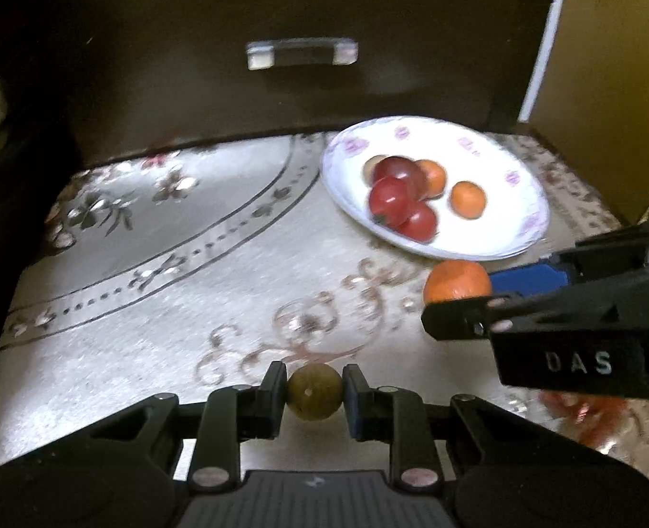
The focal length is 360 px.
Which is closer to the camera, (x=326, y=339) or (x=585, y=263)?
(x=585, y=263)

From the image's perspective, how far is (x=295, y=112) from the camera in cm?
31.5

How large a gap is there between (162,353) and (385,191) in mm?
161

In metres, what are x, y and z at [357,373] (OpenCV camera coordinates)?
(0.012, 0.040, 0.126)

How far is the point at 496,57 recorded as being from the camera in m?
0.30

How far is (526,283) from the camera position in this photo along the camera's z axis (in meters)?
0.15

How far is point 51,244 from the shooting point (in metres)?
0.23

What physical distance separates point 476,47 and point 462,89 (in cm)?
5.1

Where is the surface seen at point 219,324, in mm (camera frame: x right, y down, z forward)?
(-61, 35, 198)

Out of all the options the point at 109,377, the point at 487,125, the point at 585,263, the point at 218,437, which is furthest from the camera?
the point at 487,125

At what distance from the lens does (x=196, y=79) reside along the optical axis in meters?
0.26

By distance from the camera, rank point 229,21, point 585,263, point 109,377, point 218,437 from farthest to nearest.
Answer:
point 229,21 > point 109,377 > point 585,263 > point 218,437

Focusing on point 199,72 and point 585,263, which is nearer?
point 585,263

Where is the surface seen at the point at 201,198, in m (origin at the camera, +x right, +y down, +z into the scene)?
(-0.100, -0.054, 0.273)

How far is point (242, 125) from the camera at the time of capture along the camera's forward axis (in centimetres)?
31.2

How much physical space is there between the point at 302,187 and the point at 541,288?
201 millimetres

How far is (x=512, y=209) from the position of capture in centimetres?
26.1

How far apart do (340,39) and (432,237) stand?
0.620ft

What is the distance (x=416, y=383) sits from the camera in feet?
0.59

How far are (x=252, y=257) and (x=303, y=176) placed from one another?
0.316ft

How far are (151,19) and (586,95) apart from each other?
88.1cm

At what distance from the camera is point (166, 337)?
0.620 ft

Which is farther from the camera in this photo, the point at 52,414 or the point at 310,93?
the point at 310,93
